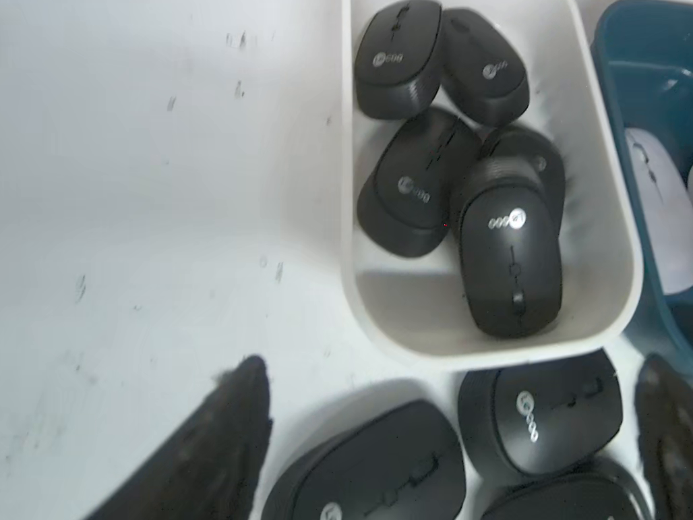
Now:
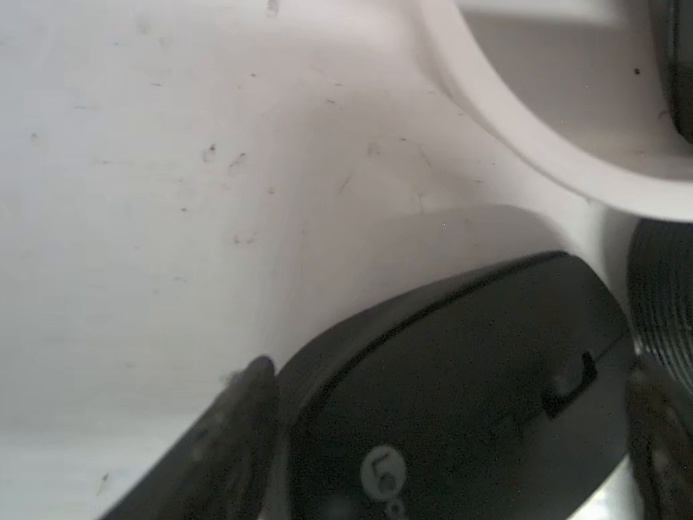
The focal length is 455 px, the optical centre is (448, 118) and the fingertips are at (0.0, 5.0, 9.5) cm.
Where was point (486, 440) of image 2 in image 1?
[380, 500]
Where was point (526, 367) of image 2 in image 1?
[400, 462]
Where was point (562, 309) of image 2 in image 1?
[420, 430]
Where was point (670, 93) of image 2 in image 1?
[470, 310]
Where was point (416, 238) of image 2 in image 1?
[349, 401]
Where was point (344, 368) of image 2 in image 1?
[311, 469]
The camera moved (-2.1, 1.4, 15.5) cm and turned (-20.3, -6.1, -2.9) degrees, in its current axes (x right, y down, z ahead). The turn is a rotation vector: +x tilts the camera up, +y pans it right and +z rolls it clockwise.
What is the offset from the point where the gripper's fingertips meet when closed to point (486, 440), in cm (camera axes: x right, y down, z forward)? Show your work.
Match in image 1: (380, 500)
Lens distortion: small, but non-square pixels can throw off triangulation
Depth ≈ 9.9 cm
Right of the camera ≈ 0.8 cm
Down from the camera ≈ 6.6 cm
Offset = (right, down, depth) - fingertips = (0.8, 6.6, 9.9) - (0.0, 5.0, 9.5) = (0.8, 1.6, 0.4) cm
Between the fingers? maybe
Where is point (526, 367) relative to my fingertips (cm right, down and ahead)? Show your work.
Match in image 1: (400, 462)
Lens distortion: small, but non-square pixels can throw off triangulation
Depth ≈ 10.6 cm
Right of the camera ≈ 1.8 cm
Down from the camera ≈ 5.4 cm
Offset = (right, down, depth) - fingertips = (1.8, 5.4, 10.6) - (0.0, 5.0, 9.5) = (1.8, 0.4, 1.1) cm
Between the fingers? maybe
